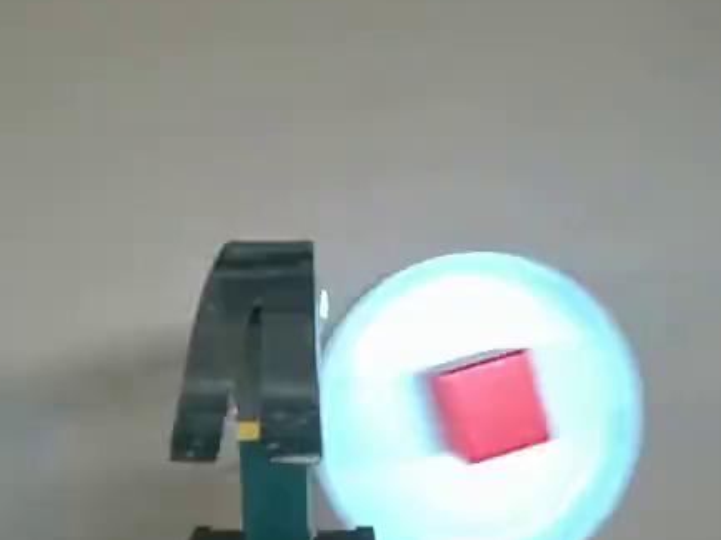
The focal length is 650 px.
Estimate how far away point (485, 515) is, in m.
0.371
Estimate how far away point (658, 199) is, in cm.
38.3
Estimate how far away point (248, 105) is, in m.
0.366
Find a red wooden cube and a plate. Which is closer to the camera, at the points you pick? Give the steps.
Red wooden cube: pixel (488, 405), depth ≈ 32.5 cm
Plate: pixel (571, 469), depth ≈ 37.5 cm
Compare the depths: 32.5 < 37.5
Closer to the camera: red wooden cube
